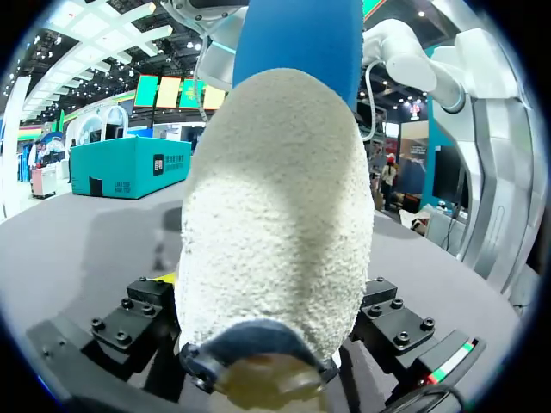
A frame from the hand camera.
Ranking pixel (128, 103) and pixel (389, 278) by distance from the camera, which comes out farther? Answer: pixel (128, 103)
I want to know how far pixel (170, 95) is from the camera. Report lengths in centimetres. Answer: 450.3
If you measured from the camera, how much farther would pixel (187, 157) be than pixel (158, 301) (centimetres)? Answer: 55.2
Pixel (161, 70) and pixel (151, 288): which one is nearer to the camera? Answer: pixel (151, 288)
